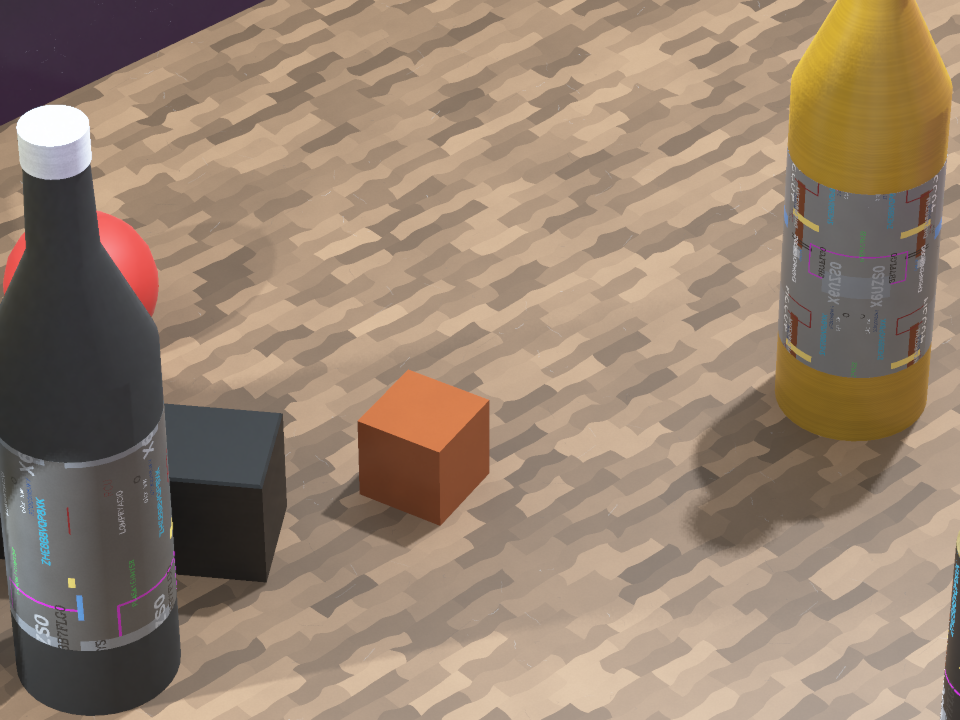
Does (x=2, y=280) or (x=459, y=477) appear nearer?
(x=459, y=477)

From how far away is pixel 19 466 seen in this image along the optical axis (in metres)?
1.749

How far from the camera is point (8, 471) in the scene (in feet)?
5.769

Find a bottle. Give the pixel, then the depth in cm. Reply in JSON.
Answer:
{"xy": [82, 449], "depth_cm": 173.4}

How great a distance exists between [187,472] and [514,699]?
0.611 feet

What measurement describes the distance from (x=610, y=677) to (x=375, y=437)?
0.171 metres

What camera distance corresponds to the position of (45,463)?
174.0 cm

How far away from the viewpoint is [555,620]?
1.880 meters

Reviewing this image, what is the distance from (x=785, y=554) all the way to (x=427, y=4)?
50.6 centimetres

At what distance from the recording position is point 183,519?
188.2 centimetres

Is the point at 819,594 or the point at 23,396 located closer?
the point at 23,396

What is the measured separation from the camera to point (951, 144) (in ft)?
7.147

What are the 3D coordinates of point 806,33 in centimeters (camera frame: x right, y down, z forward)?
(18.4, -18.4, 226.3)

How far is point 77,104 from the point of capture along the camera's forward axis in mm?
2212

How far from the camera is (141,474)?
1.759 m

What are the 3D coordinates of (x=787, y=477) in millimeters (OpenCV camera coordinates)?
(150, 57, 1960)

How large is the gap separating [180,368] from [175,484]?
16.9 cm

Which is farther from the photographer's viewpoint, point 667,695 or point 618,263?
point 618,263
